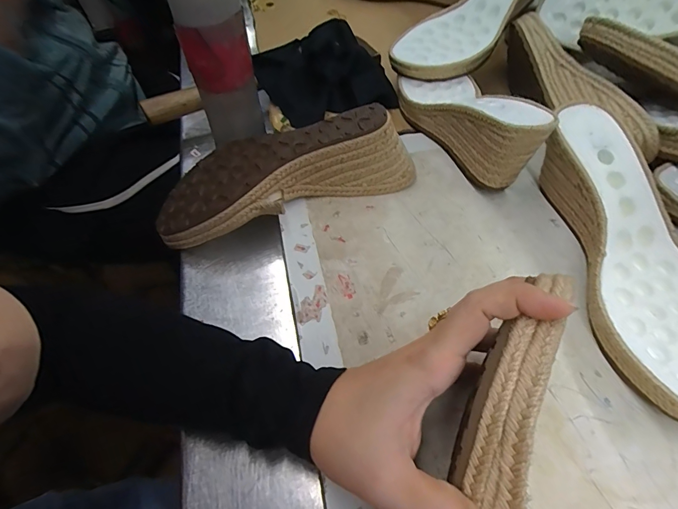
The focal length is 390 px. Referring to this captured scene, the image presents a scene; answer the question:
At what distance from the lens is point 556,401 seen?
246 millimetres

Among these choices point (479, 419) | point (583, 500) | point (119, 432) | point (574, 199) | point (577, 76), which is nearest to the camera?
point (479, 419)

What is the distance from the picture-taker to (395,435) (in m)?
0.171

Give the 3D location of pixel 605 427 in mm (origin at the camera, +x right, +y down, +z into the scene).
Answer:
(163, 106, 238)

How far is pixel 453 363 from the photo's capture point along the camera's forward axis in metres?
0.185

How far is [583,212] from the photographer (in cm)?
30.1

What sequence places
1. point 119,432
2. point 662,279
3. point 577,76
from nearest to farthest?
point 662,279, point 577,76, point 119,432

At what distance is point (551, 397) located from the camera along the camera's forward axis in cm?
24.8

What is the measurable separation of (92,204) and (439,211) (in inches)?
19.01

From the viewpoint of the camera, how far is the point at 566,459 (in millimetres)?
229

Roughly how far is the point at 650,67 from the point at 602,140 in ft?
0.346

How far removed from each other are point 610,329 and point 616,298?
0.026m

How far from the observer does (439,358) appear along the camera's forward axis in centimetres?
18.5

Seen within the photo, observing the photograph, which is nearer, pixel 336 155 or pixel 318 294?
pixel 318 294

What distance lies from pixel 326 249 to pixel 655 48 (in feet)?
1.076

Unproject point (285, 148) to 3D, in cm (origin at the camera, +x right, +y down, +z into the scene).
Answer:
(-4.6, -9.1, 33.5)

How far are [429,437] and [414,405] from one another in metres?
0.076

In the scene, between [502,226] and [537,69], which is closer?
[502,226]

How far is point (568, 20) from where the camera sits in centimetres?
41.6

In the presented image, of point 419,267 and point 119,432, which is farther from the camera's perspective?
point 119,432

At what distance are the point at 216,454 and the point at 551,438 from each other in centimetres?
21.1

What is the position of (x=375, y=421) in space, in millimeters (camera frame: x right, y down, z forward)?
(17, 76, 176)

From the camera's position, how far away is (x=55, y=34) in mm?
535
